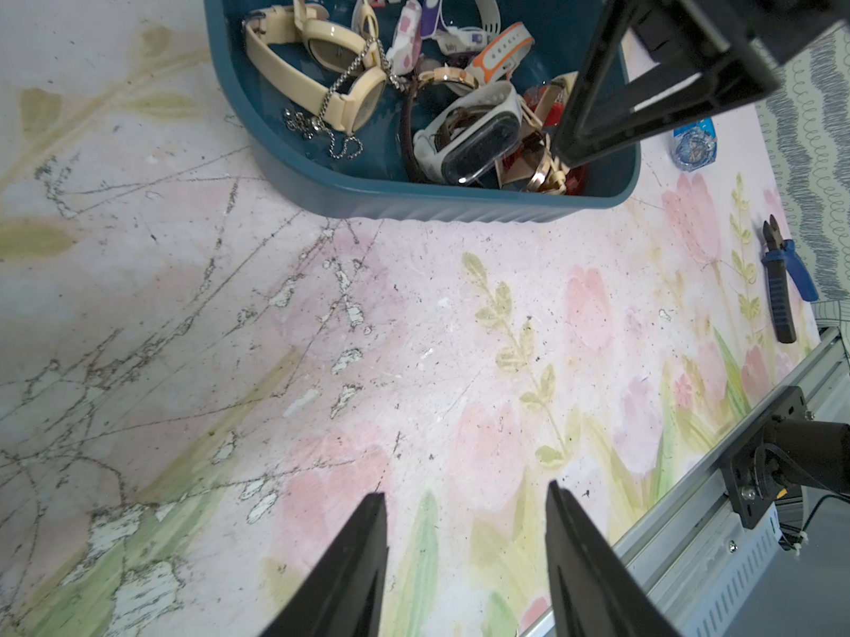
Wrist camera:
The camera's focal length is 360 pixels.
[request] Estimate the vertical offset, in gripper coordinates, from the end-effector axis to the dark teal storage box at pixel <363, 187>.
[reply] 6.4 cm up
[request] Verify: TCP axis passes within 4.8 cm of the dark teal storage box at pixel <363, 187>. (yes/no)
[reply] no
